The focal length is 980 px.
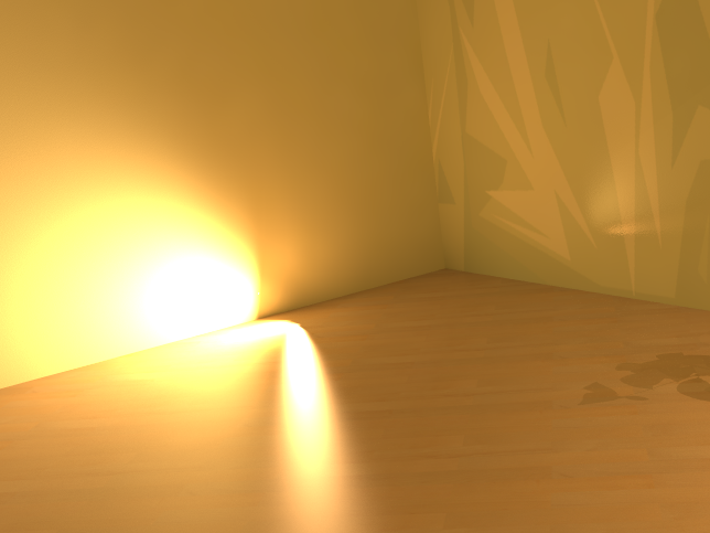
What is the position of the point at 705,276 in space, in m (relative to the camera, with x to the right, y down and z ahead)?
(1.08, 0.03, 2.96)

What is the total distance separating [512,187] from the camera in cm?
362

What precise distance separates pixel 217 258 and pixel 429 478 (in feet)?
5.44

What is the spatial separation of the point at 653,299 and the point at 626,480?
4.47 ft

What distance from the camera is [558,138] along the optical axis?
3362 millimetres

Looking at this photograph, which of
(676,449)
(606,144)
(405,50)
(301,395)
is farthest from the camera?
(405,50)

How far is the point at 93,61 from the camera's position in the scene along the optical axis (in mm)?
3198

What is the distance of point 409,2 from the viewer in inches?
151

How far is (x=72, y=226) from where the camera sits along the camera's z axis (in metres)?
3.22

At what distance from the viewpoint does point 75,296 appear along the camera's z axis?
3247mm

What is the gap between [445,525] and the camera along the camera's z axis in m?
1.83

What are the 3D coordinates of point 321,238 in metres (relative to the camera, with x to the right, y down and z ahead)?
(-0.13, -0.11, 3.73)

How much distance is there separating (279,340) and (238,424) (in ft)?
2.52

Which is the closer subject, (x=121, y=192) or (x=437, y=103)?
(x=121, y=192)

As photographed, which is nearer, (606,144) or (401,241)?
(606,144)

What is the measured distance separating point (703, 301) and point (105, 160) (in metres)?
1.97

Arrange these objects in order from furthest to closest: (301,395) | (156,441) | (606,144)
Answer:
(606,144) → (301,395) → (156,441)

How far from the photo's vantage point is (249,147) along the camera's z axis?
3.53 metres

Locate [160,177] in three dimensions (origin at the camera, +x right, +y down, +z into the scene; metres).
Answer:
(-0.65, -0.30, 3.36)

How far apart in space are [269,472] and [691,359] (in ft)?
3.81

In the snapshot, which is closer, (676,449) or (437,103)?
(676,449)

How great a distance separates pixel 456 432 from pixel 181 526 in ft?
2.18

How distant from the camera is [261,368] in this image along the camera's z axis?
2998 millimetres
